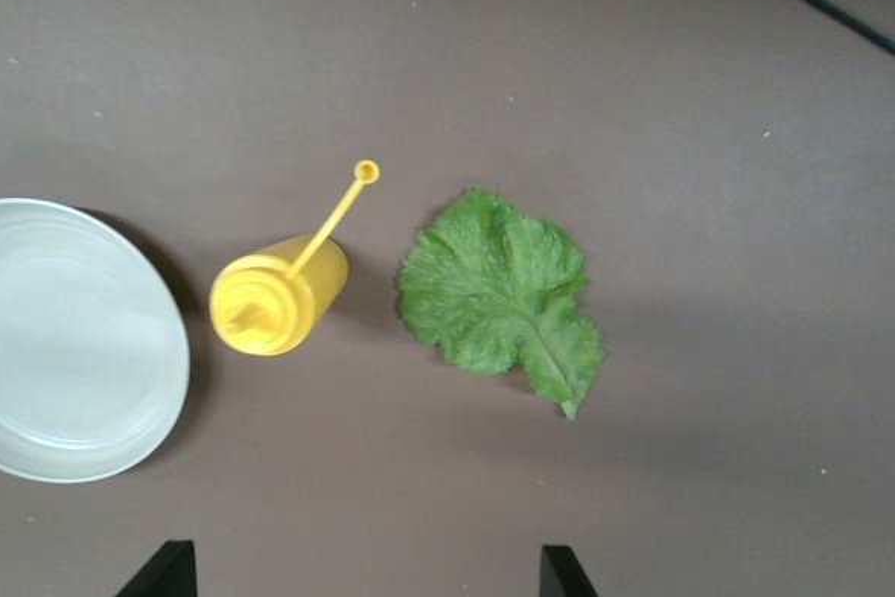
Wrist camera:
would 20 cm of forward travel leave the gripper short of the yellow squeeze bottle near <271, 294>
nope
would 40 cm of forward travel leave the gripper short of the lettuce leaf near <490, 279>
nope
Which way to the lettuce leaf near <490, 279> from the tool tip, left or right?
right
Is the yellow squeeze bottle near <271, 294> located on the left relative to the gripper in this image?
yep
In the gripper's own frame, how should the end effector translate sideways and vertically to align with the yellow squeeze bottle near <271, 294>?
left 4.9 cm; up 7.0 cm
